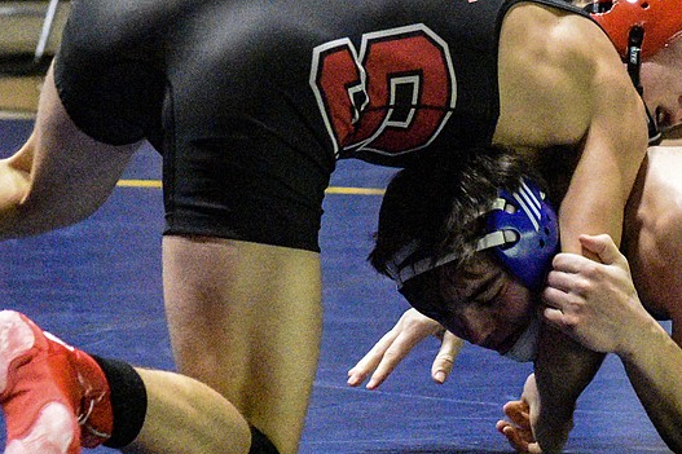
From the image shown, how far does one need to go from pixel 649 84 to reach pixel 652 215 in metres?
0.52

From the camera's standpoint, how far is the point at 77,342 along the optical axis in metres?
7.21

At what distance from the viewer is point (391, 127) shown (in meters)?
5.28

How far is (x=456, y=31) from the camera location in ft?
17.2

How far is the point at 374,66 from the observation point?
16.9 feet

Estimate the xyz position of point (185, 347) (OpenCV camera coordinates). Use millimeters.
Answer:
(-188, 146, 5061)

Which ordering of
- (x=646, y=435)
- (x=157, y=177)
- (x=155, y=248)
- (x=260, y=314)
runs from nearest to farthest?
(x=260, y=314) → (x=646, y=435) → (x=155, y=248) → (x=157, y=177)

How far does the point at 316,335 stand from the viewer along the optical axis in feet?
16.9

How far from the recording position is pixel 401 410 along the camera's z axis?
6.51m

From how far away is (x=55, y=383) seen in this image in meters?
4.55

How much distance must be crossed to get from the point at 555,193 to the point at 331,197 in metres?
5.31

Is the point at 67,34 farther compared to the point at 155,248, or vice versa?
the point at 155,248

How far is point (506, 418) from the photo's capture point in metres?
6.17

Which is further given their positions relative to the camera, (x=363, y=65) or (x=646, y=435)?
(x=646, y=435)

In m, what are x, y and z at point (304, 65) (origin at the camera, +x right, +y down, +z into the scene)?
(-0.04, -0.20, 5.05)

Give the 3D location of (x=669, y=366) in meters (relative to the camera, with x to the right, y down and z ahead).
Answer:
(0.42, 0.18, 5.27)

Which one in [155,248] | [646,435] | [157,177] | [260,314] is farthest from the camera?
[157,177]

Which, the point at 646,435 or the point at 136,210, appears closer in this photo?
the point at 646,435

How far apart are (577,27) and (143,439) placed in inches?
40.6

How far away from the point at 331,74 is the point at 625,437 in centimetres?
134

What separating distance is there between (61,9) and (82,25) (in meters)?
15.3

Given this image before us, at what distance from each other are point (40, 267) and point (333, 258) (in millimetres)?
682

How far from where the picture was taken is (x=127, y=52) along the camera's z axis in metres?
5.18
